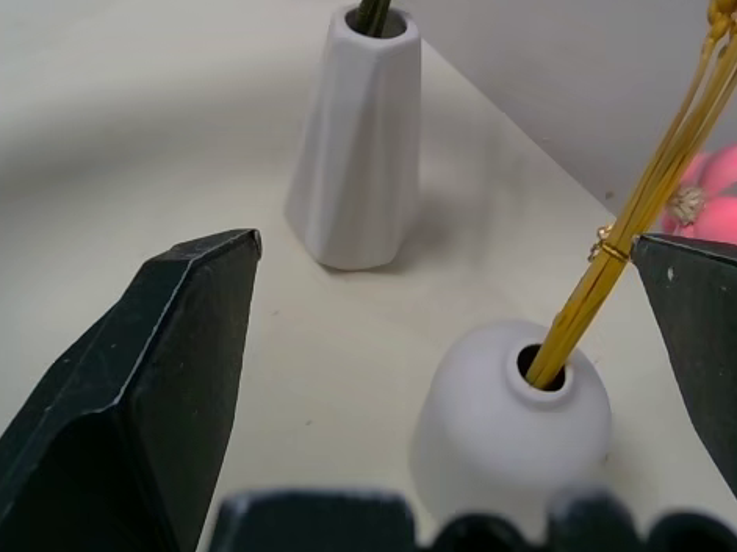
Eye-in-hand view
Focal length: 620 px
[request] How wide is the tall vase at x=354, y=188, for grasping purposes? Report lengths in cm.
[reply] Approx. 5.9 cm.
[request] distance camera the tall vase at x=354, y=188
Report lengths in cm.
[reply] Approx. 31.5 cm.
